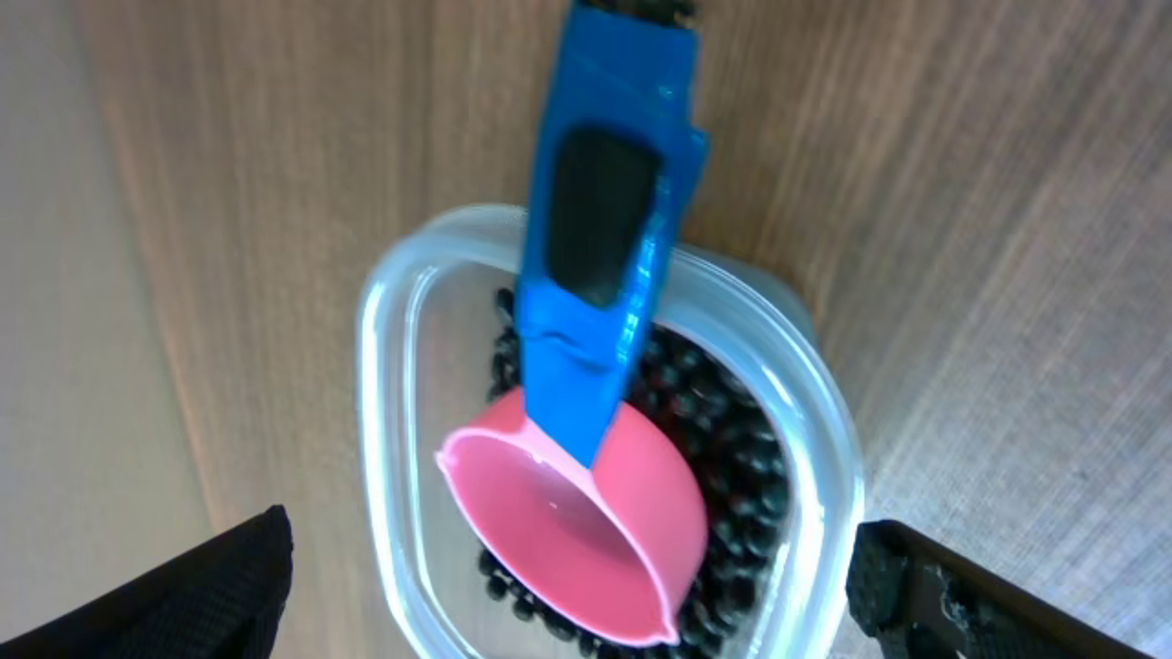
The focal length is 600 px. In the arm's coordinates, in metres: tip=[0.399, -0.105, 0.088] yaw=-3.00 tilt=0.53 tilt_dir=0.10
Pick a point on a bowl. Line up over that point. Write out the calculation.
Bowl: pixel (429, 326)
Where the gripper would land: (712, 383)
Gap right in the picture ≈ -0.066 m
Gap up in the picture ≈ 0.009 m
Picture right, in the arm's axes = (cos(yaw), sin(yaw)) = (cos(-3.00), sin(-3.00)) = (-0.990, -0.141)
Picture up, in the arm's axes = (-sin(yaw), cos(yaw)) = (0.141, -0.990)
Move = gap right · picture right + gap up · picture up = -0.066 · (-0.990, -0.141) + 0.009 · (0.141, -0.990) = (0.067, 0.000) m
Target = tip + move = (0.399, -0.105) + (0.067, 0.000) = (0.466, -0.105) m
Distance to move = √(0.067² + 0.000²) = 0.067 m
Lined up already (within 0.02 m)? 0.067 ≥ 0.02, so no
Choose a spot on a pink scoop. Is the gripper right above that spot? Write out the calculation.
Pink scoop: pixel (596, 531)
Where the gripper would land: (712, 383)
Gap right in the picture ≈ -0.028 m
Gap up in the picture ≈ -0.054 m
Picture right, in the arm's axes = (cos(yaw), sin(yaw)) = (cos(-3.00), sin(-3.00)) = (-0.990, -0.141)
Picture up, in the arm's axes = (-sin(yaw), cos(yaw)) = (0.141, -0.990)
Move = gap right · picture right + gap up · picture up = -0.028 · (-0.990, -0.141) + (-0.054) · (0.141, -0.990) = (0.020, 0.057) m
Target = tip + move = (0.399, -0.105) + (0.020, 0.057) = (0.419, -0.048) m
Distance to move = √(0.020² + 0.057²) = 0.060 m
Lined up (within 0.02 m)? 0.060 ≥ 0.02, so no
